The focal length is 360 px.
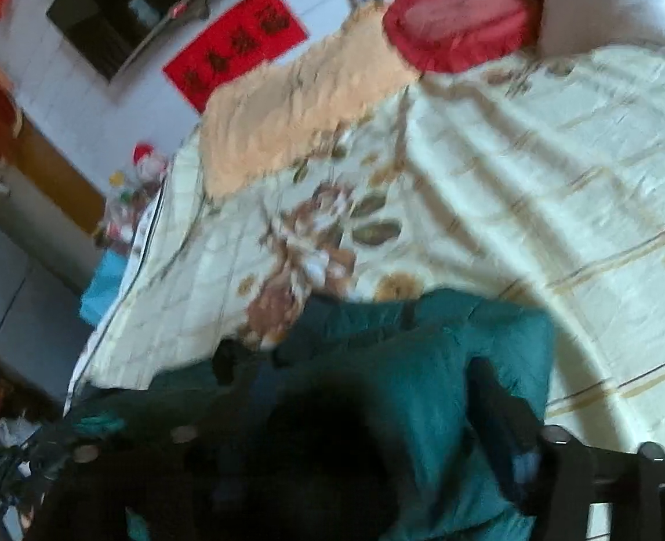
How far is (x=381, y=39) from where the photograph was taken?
2.480 ft

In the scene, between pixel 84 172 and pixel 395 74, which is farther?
pixel 84 172

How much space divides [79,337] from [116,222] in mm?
787

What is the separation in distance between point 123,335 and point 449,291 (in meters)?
0.760

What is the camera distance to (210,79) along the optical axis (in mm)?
1047

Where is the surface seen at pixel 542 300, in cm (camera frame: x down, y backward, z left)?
(2.1, -22.0, -14.7)

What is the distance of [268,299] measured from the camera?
1.467 feet

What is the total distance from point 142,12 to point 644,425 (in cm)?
131.5

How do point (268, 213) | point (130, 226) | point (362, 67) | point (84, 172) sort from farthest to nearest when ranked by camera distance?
point (84, 172) > point (130, 226) > point (362, 67) > point (268, 213)

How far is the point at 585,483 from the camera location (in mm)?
51

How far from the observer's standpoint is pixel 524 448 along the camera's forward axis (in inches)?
2.61

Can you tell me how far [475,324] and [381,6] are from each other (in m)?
0.999

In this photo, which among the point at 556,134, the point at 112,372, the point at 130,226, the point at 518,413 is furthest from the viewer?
the point at 130,226

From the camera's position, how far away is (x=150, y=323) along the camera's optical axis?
0.659 metres

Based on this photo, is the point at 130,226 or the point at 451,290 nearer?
the point at 451,290

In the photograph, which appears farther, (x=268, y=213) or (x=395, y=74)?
(x=395, y=74)

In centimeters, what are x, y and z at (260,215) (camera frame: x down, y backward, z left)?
(-9.7, -62.6, 13.0)

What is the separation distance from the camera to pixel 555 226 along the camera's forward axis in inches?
10.12

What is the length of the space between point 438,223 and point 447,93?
353 millimetres

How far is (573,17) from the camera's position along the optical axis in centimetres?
43.2

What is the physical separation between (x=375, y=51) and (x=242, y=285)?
64.0 cm

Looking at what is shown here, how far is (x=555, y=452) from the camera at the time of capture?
6.3 centimetres

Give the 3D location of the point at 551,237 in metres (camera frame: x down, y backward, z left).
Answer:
(-0.028, -0.255, -0.179)
